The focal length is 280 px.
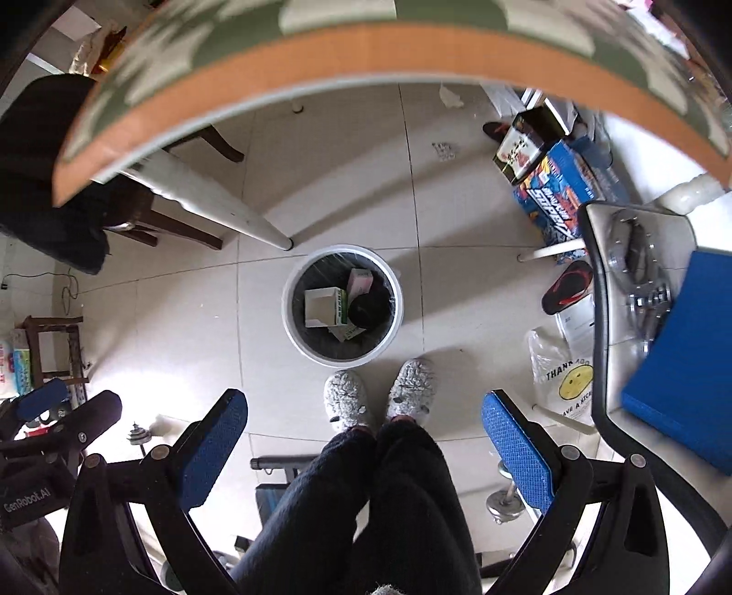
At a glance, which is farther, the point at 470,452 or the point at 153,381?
the point at 153,381

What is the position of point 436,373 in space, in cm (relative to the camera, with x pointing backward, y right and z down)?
(-76.8, 20.5, 17.1)

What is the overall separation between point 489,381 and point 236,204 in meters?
0.821

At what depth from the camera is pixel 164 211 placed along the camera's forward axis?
0.943 meters

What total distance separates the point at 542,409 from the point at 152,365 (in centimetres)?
146.8

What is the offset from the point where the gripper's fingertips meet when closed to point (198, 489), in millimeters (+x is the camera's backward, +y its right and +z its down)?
(64, -54, 20)

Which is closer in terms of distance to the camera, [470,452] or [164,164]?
[164,164]

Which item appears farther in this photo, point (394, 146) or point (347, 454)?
point (394, 146)

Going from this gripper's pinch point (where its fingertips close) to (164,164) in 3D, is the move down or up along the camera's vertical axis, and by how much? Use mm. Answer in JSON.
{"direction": "up", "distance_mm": 252}

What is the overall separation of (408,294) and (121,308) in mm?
1290

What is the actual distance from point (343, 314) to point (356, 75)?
1.802ft

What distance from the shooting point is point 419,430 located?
646 mm

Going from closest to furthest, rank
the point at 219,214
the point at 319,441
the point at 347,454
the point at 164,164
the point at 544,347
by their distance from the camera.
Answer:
the point at 164,164 < the point at 219,214 < the point at 347,454 < the point at 544,347 < the point at 319,441

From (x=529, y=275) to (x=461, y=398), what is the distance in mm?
436

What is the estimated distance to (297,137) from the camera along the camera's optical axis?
872 mm

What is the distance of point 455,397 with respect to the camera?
0.796 meters

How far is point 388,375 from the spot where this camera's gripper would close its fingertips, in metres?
0.712

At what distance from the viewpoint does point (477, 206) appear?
2.604ft

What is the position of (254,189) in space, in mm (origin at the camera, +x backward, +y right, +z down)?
(-889, -391, -441)

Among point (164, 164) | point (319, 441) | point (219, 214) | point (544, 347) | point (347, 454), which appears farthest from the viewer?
point (319, 441)

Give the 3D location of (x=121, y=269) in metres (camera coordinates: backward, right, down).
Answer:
(-0.981, -1.169, -0.209)

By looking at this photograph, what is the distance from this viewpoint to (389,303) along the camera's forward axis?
662 millimetres

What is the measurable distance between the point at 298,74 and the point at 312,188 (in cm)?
78.7

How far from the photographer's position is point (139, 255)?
964 mm

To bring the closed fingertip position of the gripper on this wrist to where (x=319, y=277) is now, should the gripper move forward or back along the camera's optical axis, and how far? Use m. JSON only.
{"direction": "forward", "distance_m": 0.506}

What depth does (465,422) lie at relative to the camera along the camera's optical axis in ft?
2.591

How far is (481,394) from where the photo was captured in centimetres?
78.6
